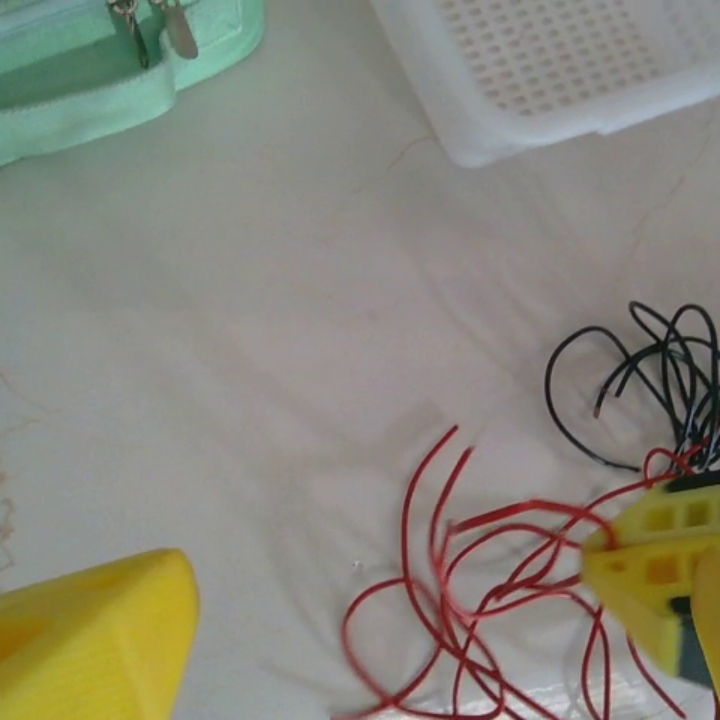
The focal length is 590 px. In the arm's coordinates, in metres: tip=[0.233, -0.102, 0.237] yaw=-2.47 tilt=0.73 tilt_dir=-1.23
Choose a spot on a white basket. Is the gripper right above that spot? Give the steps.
White basket: at (512, 75)
Spot straight below the gripper: (323, 526)
Offset right in the picture ≈ 0.108 m
Offset up in the picture ≈ 0.278 m
Picture right, in the arm's axes = (cos(yaw), sin(yaw)) = (cos(-2.47), sin(-2.47)) = (-0.783, -0.622)
Picture up, in the arm's axes = (-sin(yaw), cos(yaw)) = (0.622, -0.783)
Move = offset right × picture right + offset up × picture up = 0.108 × (-0.783, -0.622) + 0.278 × (0.622, -0.783) = (0.088, -0.285) m
Target = tip + move = (0.233, -0.102) + (0.088, -0.285) = (0.321, -0.387) m
Length of the move = √(0.088² + (-0.285)²) = 0.298 m
Lined up (within 0.02 m)? 0.298 ≥ 0.02, so no
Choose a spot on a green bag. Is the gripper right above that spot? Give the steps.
Green bag: at (51, 78)
Spot straight below the gripper: (323, 526)
Offset right in the picture ≈ -0.129 m
Offset up in the picture ≈ 0.190 m
Picture right, in the arm's axes = (cos(yaw), sin(yaw)) = (cos(-2.47), sin(-2.47)) = (-0.783, -0.622)
Picture up, in the arm's axes = (-sin(yaw), cos(yaw)) = (0.622, -0.783)
Move = offset right × picture right + offset up × picture up = -0.129 × (-0.783, -0.622) + 0.190 × (0.622, -0.783) = (0.219, -0.069) m
Target = tip + move = (0.233, -0.102) + (0.219, -0.069) = (0.452, -0.171) m
Length of the move = √(0.219² + (-0.069)²) = 0.230 m
Lined up (within 0.02 m)? 0.230 ≥ 0.02, so no
